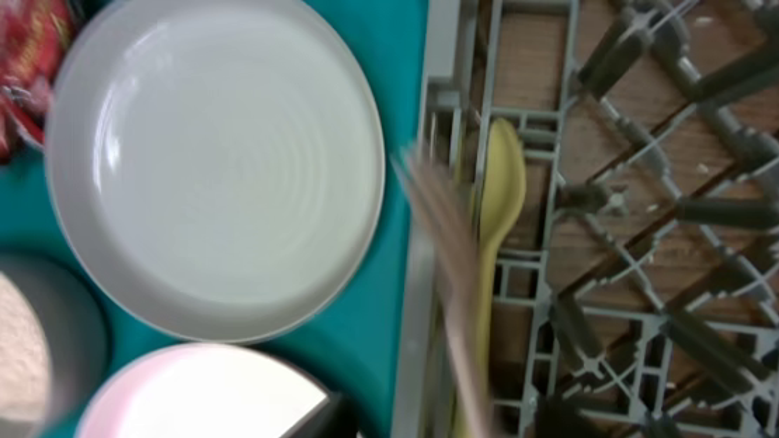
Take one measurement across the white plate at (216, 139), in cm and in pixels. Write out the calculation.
Real span ≈ 18.2 cm
Edge pixels: (49, 170), (383, 170)
Span in pixels = 383 − 49 = 334 px
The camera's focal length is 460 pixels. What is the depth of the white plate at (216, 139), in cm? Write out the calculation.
Depth = focal length × real span ÷ span in pixels = 460 × 18.2 ÷ 334 = 25.1 cm
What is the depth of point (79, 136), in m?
0.246
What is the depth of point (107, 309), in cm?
26.9
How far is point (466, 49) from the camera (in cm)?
14.5
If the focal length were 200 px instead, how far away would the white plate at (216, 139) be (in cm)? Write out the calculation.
Depth = focal length × real span ÷ span in pixels = 200 × 18.2 ÷ 334 = 10.9 cm
